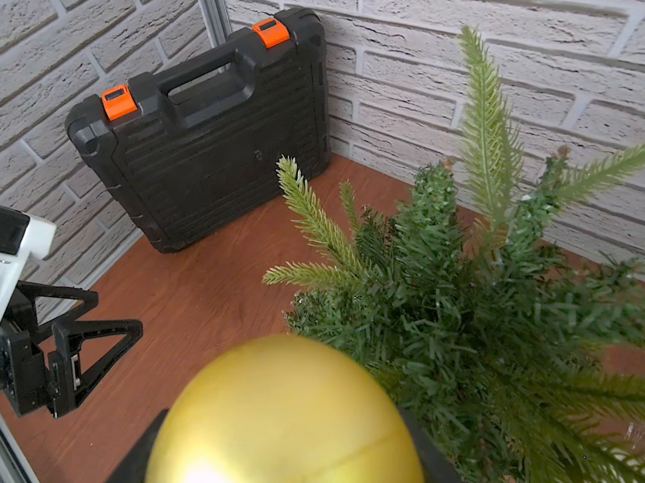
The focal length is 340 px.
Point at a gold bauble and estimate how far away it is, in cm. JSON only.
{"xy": [285, 458], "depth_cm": 6.5}
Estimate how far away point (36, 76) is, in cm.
50.4
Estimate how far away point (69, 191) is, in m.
0.604
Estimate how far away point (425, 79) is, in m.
0.517
